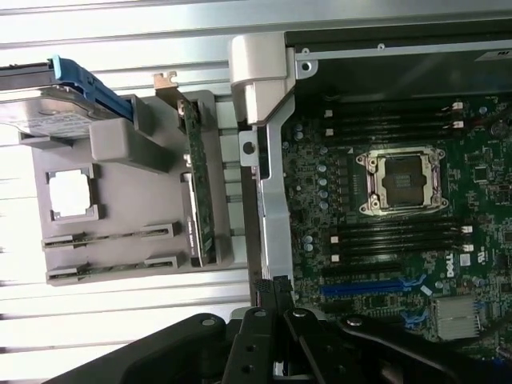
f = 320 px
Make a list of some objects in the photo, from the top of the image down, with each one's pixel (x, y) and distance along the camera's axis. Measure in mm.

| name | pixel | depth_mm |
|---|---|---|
| hard drive | [56, 98] | 232 |
| gray plastic block | [144, 124] | 344 |
| gray plastic block | [114, 141] | 226 |
| gray plastic block | [42, 143] | 334 |
| open computer chassis | [377, 162] | 351 |
| green motherboard | [401, 212] | 354 |
| gray plastic block | [174, 229] | 347 |
| gray plastic block | [70, 238] | 341 |
| gray plastic block | [175, 261] | 343 |
| gray plastic block | [73, 271] | 342 |
| silver heatsink | [456, 317] | 353 |

